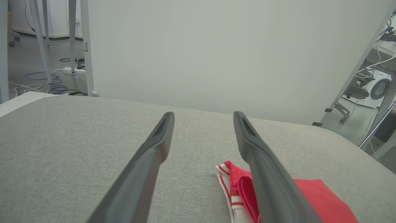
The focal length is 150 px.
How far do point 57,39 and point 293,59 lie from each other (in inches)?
124.51

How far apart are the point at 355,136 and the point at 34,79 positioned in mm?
3094

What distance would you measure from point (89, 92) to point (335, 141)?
1.02 meters

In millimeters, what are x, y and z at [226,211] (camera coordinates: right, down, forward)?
(42, 155, 219)

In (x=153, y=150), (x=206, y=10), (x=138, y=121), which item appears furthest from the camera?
(x=206, y=10)

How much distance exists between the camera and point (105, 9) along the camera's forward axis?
54.8 centimetres

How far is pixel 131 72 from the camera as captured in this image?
665 mm

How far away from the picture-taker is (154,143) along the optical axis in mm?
78

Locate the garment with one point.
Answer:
(322, 201)

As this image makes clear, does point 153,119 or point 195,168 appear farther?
point 153,119

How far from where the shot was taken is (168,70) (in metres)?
0.67

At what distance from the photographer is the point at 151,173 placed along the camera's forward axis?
0.07 m

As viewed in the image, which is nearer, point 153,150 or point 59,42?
point 153,150

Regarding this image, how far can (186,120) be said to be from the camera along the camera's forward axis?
41.1 cm

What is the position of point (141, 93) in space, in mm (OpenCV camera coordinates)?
(-263, -60, 712)

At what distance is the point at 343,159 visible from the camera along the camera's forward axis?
40.9 cm

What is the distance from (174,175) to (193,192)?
0.136 feet

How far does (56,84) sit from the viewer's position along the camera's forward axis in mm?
1162
